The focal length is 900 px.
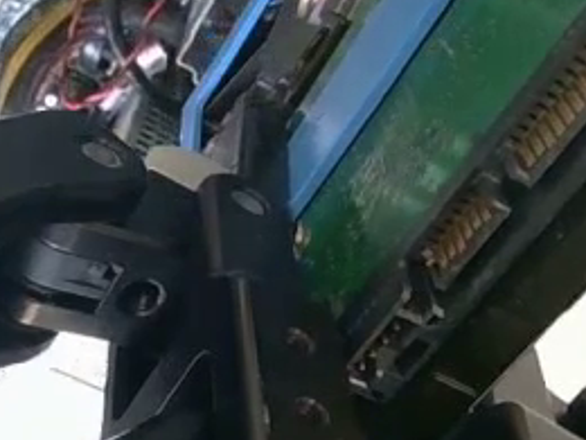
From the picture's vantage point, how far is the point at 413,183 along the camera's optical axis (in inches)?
4.47

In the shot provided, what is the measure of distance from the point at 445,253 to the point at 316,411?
0.031 meters

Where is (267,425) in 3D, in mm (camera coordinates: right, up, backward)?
(-2, -18, -79)

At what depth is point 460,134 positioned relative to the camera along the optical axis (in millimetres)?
108

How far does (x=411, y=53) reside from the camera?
127 millimetres

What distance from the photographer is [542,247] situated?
99mm

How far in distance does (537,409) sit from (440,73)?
46mm

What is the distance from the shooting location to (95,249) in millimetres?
102

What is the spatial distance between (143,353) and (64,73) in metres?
0.227

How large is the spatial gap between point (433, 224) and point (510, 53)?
2.2cm

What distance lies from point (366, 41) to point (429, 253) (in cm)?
4.6

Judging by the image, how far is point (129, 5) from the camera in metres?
0.303

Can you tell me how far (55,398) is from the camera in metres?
0.282

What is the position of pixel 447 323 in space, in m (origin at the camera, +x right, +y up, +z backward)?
(0.018, -0.012, -0.107)

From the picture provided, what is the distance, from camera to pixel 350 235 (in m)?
0.122

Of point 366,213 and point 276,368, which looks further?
point 366,213

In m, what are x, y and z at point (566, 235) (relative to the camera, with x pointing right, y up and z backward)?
(0.030, -0.002, -0.097)

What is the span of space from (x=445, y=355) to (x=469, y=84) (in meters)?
0.034

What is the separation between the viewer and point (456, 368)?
0.360 ft

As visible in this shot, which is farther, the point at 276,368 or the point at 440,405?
the point at 440,405
